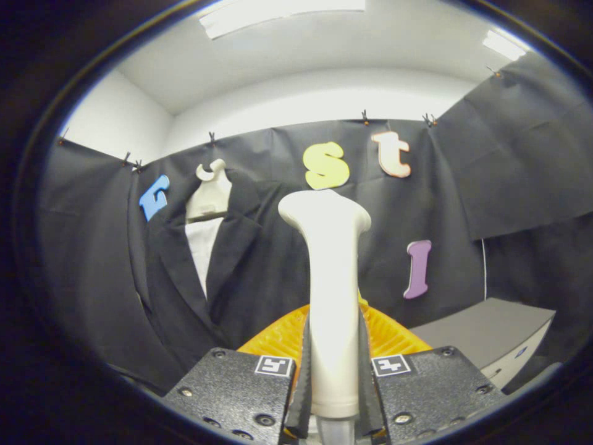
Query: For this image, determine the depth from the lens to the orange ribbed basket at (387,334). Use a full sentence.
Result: In camera coordinates, the orange ribbed basket at (387,334) has a depth of 9 cm.
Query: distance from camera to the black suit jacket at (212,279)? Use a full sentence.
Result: Along the camera's viewing axis, the black suit jacket at (212,279) is 30 cm out.
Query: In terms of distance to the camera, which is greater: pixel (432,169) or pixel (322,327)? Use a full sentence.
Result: Measured from the camera, the farther of pixel (432,169) and pixel (322,327) is pixel (432,169).
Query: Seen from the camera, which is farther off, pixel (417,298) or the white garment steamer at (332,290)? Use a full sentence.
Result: When pixel (417,298) and the white garment steamer at (332,290) are compared by camera distance, the farther is pixel (417,298).
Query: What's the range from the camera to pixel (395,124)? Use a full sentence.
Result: Pixel (395,124) has a depth from the camera of 87 cm.
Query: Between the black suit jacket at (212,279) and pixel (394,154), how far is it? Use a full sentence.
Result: Between pixel (394,154) and the black suit jacket at (212,279), the distance is 92 cm.
